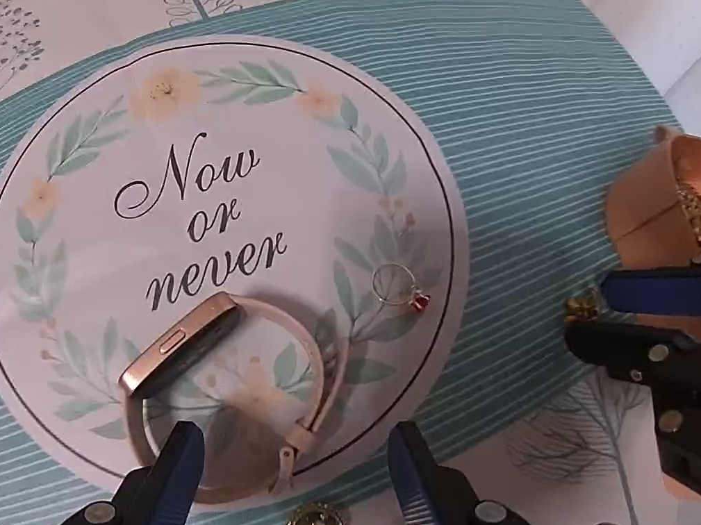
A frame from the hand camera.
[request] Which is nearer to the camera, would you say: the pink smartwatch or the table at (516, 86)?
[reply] pink smartwatch
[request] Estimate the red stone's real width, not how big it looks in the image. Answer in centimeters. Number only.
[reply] 2.1
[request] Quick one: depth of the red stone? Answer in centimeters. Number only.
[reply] 15.0
